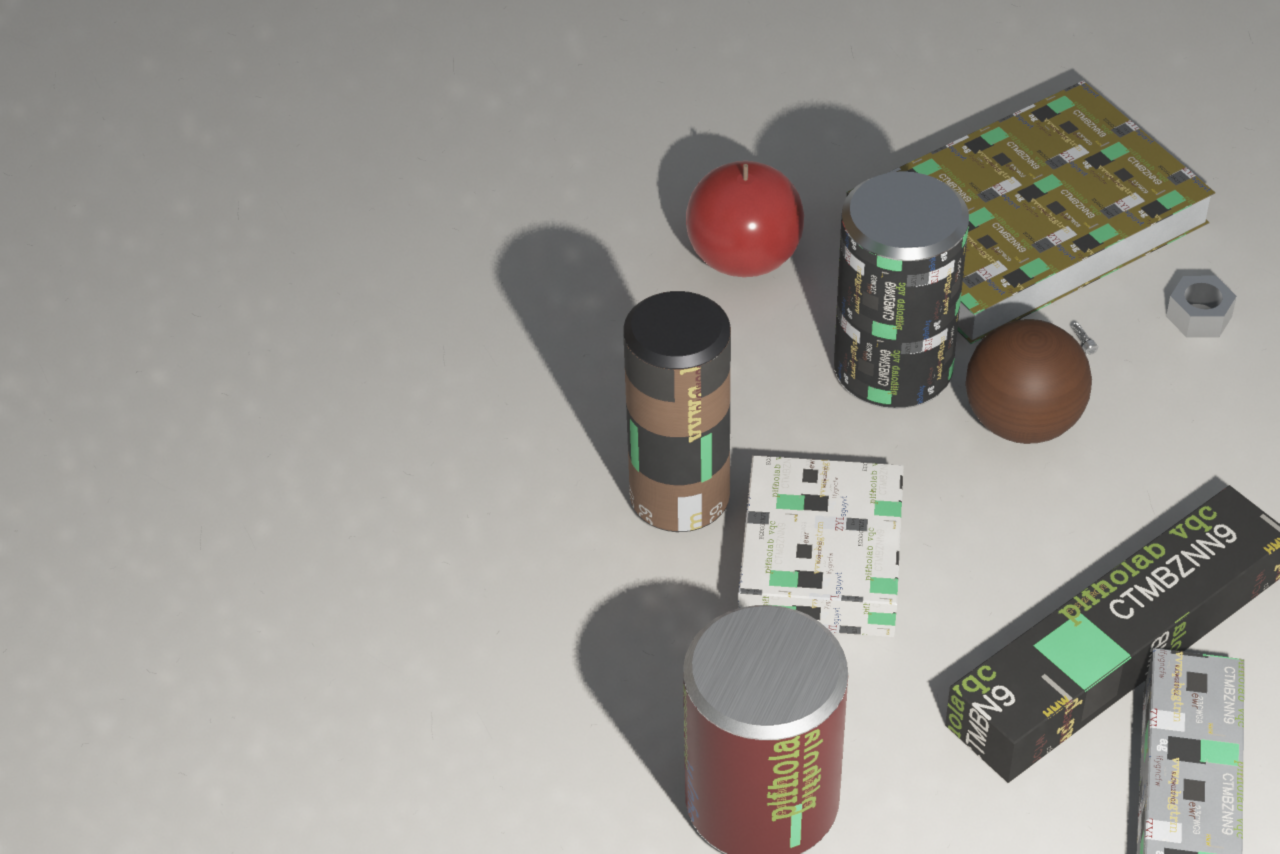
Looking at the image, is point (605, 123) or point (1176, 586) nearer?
point (1176, 586)

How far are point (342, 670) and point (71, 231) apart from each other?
0.373m

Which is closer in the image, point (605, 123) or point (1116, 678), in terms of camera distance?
point (1116, 678)

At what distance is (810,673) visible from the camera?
3.609ft

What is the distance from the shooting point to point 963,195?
4.684 ft

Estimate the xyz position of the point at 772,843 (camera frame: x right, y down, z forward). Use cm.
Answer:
(6.2, 19.3, 114.6)

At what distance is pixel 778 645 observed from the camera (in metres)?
1.111

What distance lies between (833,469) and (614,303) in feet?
0.634

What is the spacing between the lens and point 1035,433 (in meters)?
1.299

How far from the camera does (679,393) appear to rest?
1.212m

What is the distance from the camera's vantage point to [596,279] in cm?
142.4

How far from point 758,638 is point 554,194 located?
1.447ft

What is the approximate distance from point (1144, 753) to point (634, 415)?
29.9cm

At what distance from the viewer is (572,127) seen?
1.512m

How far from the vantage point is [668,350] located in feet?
3.939

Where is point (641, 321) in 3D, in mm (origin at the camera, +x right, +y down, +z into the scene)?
(1, -52, 1214)

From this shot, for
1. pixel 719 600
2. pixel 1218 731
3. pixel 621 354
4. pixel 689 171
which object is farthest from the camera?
pixel 689 171

